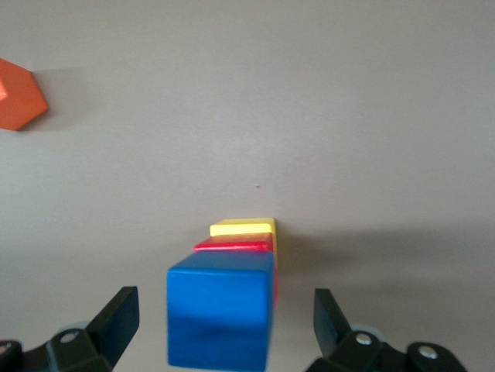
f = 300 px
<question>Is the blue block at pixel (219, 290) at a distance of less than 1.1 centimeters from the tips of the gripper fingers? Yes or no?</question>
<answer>no</answer>
